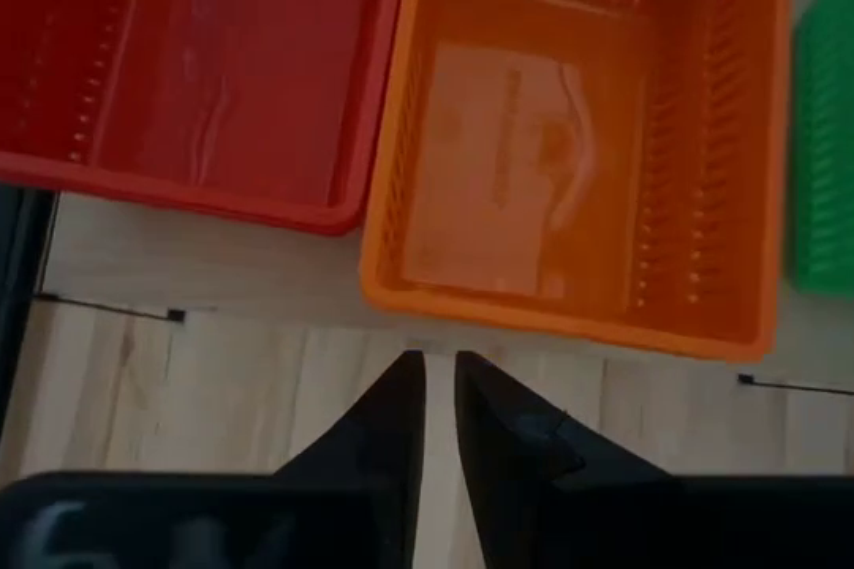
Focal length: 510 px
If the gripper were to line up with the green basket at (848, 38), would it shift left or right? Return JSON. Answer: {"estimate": "right"}
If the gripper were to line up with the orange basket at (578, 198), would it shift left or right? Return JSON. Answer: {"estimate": "right"}
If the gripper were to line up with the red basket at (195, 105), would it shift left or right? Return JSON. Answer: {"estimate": "left"}
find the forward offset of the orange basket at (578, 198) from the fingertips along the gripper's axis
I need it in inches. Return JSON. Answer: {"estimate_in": 4.4}
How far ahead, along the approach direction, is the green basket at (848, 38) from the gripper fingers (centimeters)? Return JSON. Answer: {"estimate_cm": 12.5}
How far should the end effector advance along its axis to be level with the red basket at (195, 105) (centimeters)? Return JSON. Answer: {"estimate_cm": 10.8}
